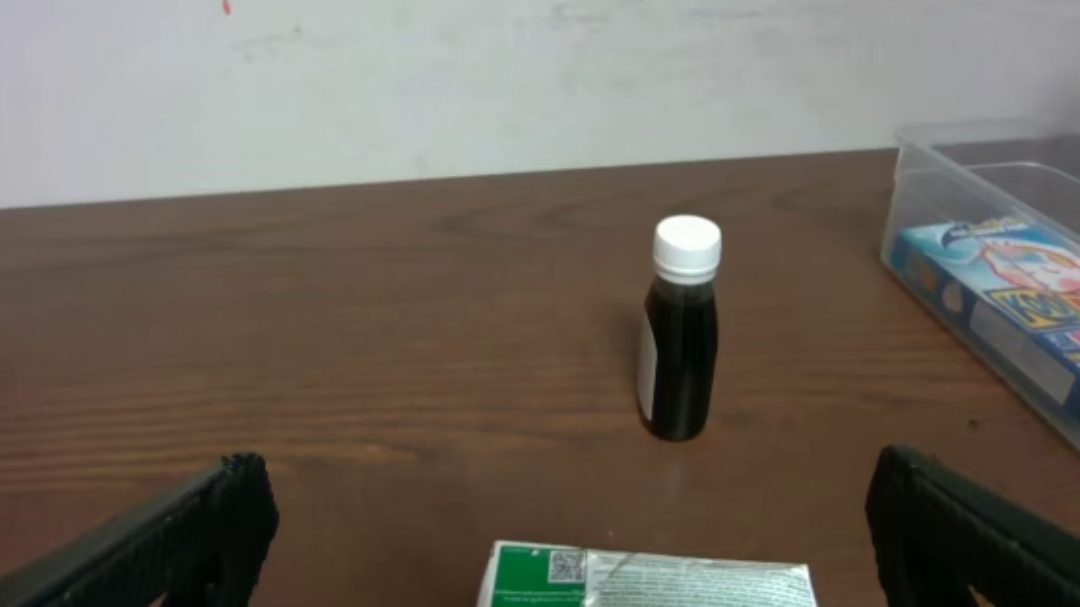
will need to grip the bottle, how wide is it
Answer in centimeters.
About 3.3 centimeters.
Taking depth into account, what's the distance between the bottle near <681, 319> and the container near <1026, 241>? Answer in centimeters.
About 19.5 centimeters.
